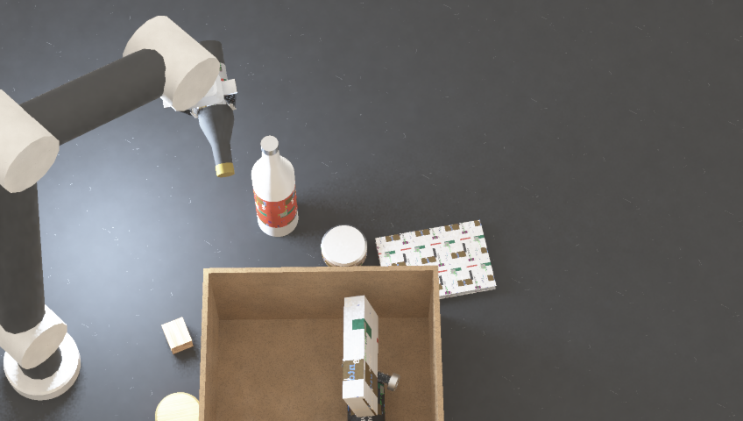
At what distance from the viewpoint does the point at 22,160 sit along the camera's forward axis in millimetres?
2209

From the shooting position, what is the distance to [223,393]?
2847 mm

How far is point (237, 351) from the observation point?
288.2 cm

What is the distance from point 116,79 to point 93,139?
2.474ft

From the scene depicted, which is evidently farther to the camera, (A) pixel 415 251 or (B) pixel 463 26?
(B) pixel 463 26

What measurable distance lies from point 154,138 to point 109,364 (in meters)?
0.465

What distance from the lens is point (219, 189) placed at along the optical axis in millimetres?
3026

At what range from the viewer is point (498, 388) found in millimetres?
2857

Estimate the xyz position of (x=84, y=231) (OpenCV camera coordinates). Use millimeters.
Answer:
(-537, 39, 2987)

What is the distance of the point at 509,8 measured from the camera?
3202 millimetres

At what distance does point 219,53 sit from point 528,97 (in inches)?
27.05

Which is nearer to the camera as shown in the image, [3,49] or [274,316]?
[274,316]

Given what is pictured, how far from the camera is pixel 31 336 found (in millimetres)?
2630

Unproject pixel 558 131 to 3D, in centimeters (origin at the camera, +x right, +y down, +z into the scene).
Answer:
(36.2, -15.3, 308.2)

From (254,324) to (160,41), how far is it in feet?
2.271

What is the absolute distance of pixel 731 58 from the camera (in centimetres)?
315.4

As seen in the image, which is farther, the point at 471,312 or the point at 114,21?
the point at 114,21

